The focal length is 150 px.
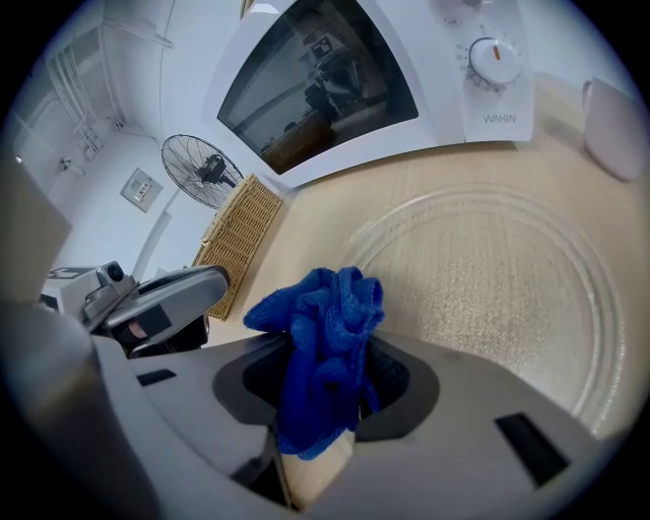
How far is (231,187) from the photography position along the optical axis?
1.041 meters

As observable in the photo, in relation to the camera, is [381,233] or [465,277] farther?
[381,233]

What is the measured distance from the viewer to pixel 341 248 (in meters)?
0.169

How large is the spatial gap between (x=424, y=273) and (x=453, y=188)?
3.75 inches

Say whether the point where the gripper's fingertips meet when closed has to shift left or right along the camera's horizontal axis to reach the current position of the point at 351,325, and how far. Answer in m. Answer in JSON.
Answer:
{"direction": "right", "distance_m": 0.021}

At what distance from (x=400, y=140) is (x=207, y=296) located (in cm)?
25.1

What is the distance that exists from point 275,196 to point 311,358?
0.355 m

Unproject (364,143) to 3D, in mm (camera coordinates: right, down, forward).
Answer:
(50, -149, 172)

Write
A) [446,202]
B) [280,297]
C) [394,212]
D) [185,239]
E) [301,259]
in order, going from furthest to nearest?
[185,239]
[301,259]
[394,212]
[446,202]
[280,297]

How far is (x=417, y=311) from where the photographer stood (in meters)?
0.096

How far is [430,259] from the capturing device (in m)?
0.106

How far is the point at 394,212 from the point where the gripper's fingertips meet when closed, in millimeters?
133

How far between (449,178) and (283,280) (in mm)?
234

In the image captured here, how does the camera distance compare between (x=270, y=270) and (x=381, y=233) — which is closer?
(x=381, y=233)

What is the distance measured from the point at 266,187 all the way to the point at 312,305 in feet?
1.091

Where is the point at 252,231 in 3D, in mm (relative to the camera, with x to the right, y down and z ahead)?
(-155, -55, 304)

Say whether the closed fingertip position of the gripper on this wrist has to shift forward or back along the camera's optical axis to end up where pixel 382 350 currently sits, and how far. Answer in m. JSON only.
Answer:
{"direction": "back", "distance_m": 0.036}

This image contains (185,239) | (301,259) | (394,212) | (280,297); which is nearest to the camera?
(280,297)

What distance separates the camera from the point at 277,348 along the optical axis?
7.3 cm

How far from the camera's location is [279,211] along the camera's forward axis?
0.337 meters

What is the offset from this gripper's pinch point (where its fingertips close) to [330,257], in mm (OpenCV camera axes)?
(12, -53, 66)

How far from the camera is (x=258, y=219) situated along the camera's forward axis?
0.314 meters

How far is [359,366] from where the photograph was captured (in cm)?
7.8

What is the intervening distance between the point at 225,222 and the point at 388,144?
29.7cm

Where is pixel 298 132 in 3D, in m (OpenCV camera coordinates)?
(-0.041, -0.184, 0.189)

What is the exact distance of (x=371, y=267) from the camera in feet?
0.444

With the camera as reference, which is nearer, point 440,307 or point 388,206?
point 440,307
